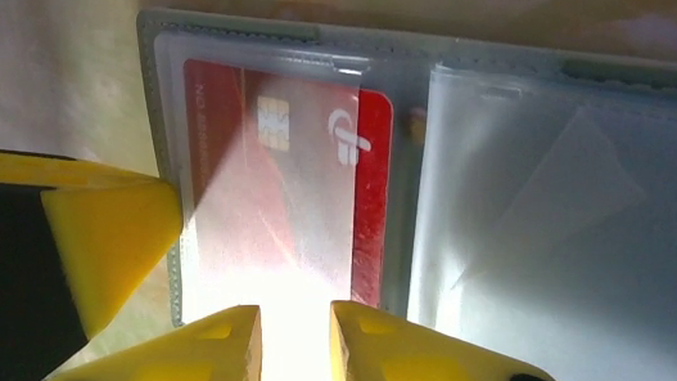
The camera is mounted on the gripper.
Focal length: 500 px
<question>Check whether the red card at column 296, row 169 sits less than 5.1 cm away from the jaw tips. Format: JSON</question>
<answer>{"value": true}</answer>
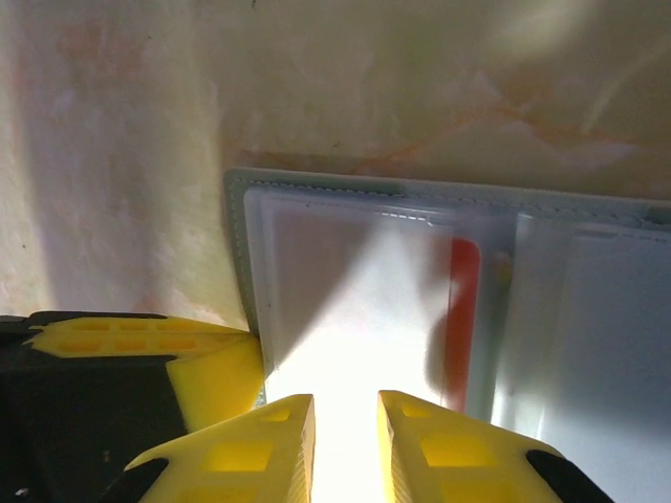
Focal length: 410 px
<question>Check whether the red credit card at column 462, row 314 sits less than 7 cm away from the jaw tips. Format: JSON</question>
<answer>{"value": true}</answer>
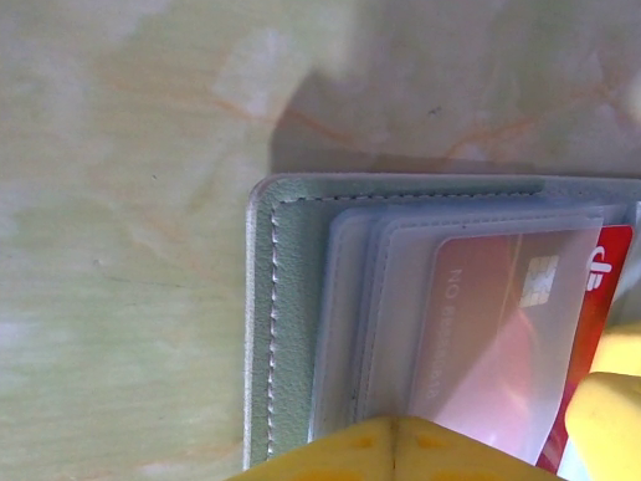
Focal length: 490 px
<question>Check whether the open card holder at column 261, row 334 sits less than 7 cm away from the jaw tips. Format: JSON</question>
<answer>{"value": true}</answer>
